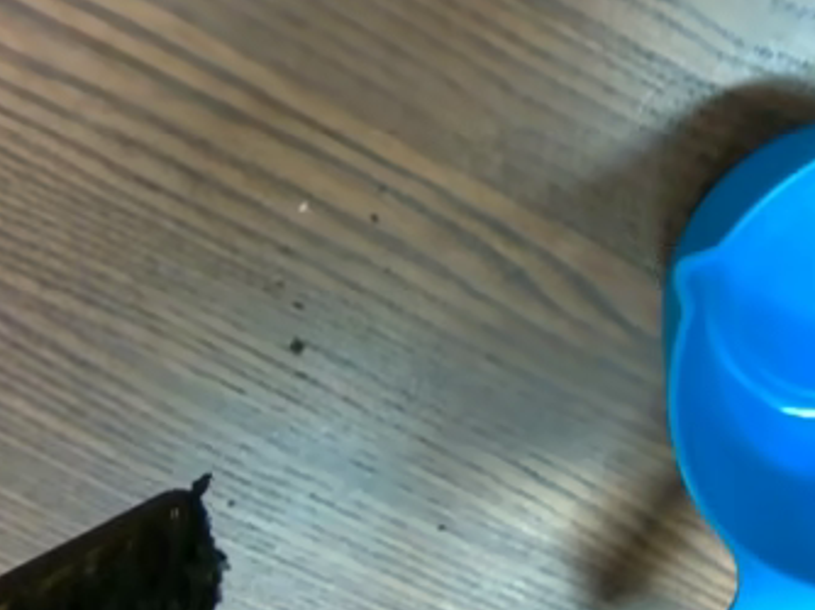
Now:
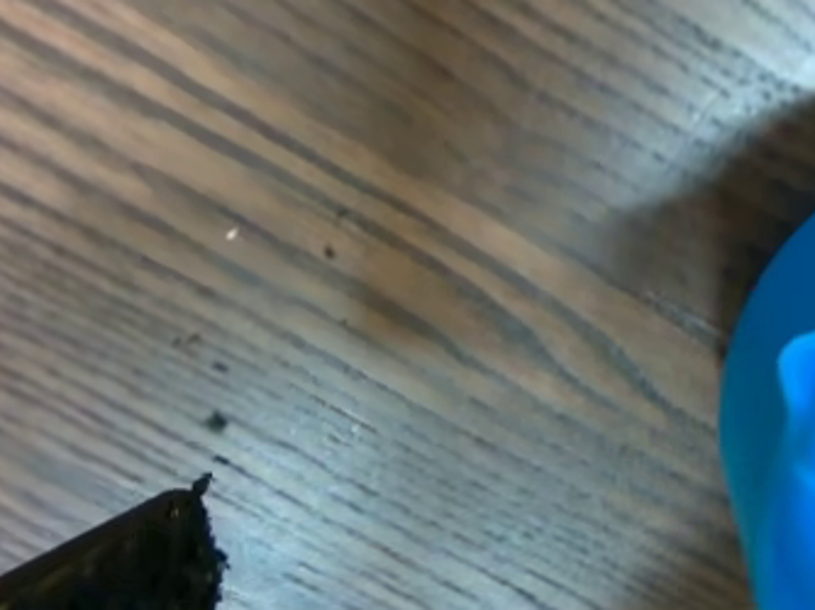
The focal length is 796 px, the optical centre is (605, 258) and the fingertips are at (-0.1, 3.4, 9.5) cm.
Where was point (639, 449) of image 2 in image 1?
[609, 359]
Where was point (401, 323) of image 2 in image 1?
[429, 269]
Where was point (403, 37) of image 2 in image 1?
[424, 62]
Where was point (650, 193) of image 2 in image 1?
[607, 167]
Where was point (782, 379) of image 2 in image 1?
[677, 292]
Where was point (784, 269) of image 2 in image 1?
[700, 219]
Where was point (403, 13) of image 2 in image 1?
[424, 44]
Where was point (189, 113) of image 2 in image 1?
[270, 121]
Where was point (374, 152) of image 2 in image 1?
[405, 144]
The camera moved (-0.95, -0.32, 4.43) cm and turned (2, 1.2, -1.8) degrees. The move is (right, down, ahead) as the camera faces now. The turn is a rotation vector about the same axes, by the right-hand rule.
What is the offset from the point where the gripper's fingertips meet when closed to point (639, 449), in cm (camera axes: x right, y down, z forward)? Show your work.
Match in image 1: (609, 359)
Lens distortion: small
With the camera's turn undone = (609, 359) rotated by (-2, -1.2, 1.8) degrees = (589, 387)
Shift in y = 387 - 449 = -62 px
Pixels from centre = 387 - 258 = 129 px
Depth = (focal length * move down - pixels from centre * move ahead) / shift = (796 * (-0.32) - 129 * 4.43) / (-62) = (-254.72 - 571.47) / (-62) = -826.19 / (-62) = 13.3 cm
Right of the camera = (x - centre x) * depth / focal length = (639 - 605) * 13.3 / 796 = 0.6 cm
Down from the camera = (y - centre y) * depth / focal length = (449 - 258) * 13.3 / 796 = 3.2 cm
Offset = (right, down, depth) - fingertips = (0.6, 3.2, 13.3) - (-0.1, 3.4, 9.5) = (0.7, -0.2, 3.8) cm
Between the fingers? no
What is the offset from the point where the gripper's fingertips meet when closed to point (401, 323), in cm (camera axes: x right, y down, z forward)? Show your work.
Match in image 1: (429, 269)
Lens distortion: small
With the camera's turn undone = (429, 269) rotated by (-2, -1.2, 1.8) degrees = (411, 291)
Shift in y = 291 - 323 = -32 px
Pixels from centre = 291 - 258 = 33 px
Depth = (focal length * move down - pixels from centre * move ahead) / shift = (796 * (-0.32) - 33 * 4.43) / (-32) = (-254.72 - 146.19) / (-32) = -400.91 / (-32) = 12.5 cm
Right of the camera = (x - centre x) * depth / focal length = (401 - 605) * 12.5 / 796 = -3.2 cm
Down from the camera = (y - centre y) * depth / focal length = (323 - 258) * 12.5 / 796 = 1.0 cm
Offset = (right, down, depth) - fingertips = (-3.2, 1.0, 12.5) - (-0.1, 3.4, 9.5) = (-3.1, -2.4, 3.0) cm
Between the fingers? no
